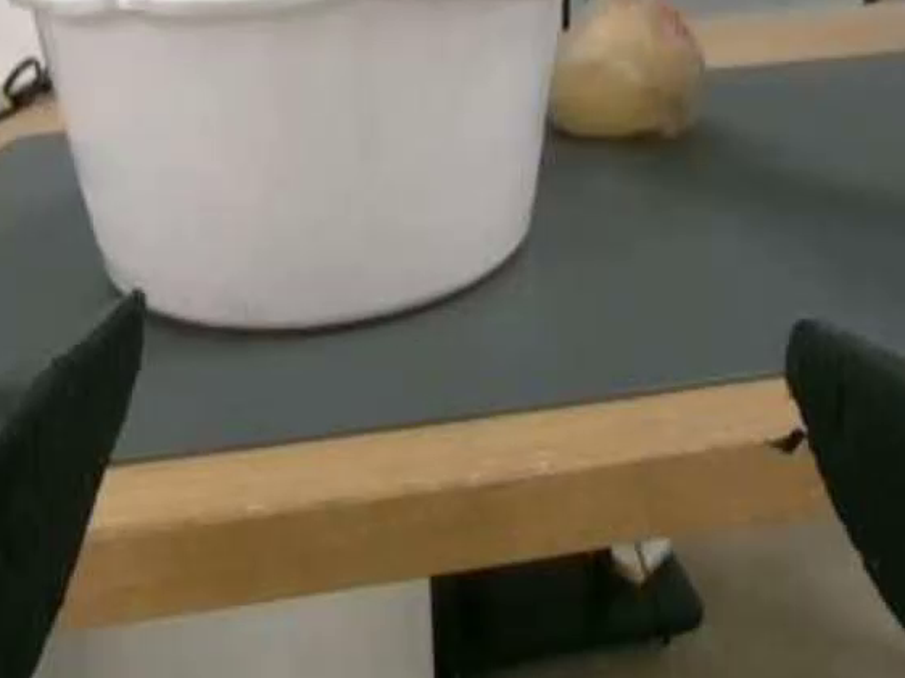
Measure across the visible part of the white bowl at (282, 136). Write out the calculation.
Physical size: about 18.1 cm
Edges: (74, 159), (545, 109)
Size in the image = sqrt((545 - 74)^2 + (159 - 109)^2) = 474 px
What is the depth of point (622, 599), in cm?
127.2
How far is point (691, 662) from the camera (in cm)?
122.8
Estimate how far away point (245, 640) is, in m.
1.059
